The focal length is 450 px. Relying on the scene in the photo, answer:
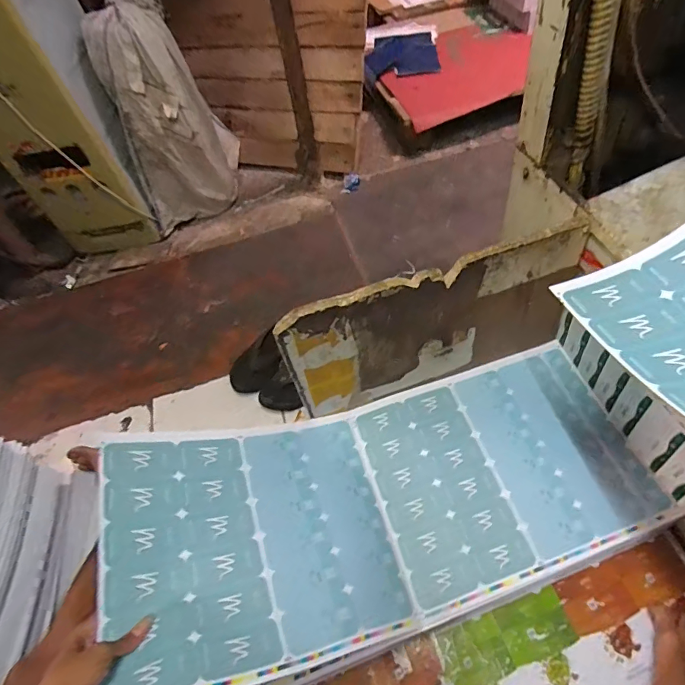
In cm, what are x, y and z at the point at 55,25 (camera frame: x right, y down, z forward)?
(-66.0, -73.8, 113.0)

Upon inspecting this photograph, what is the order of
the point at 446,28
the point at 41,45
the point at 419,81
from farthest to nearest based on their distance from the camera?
the point at 446,28, the point at 419,81, the point at 41,45

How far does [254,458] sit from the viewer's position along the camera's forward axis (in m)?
0.742

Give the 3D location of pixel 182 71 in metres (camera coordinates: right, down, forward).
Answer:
(-0.433, -0.745, 1.299)

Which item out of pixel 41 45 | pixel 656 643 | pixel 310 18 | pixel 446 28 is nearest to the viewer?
pixel 656 643

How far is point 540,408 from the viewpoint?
2.585ft

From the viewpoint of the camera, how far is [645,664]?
58.6 cm

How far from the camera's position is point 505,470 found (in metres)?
0.725

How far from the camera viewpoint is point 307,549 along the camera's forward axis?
64.5cm

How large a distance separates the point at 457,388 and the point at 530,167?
1.375 feet

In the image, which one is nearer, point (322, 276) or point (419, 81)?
point (322, 276)

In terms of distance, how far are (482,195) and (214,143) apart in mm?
899

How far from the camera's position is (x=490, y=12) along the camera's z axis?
2047 mm

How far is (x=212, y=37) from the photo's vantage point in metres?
1.687

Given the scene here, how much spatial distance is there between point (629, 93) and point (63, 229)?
4.918 feet

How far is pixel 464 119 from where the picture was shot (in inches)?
65.26

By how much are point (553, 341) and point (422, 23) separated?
183.2cm

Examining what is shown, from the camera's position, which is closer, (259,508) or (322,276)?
(259,508)

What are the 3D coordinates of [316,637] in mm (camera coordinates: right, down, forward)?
(-30, 368, 552)

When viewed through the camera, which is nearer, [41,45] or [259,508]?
[259,508]

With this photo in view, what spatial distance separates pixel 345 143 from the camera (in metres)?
1.534

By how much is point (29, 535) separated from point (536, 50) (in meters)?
1.153

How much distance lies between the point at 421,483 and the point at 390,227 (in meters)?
0.913
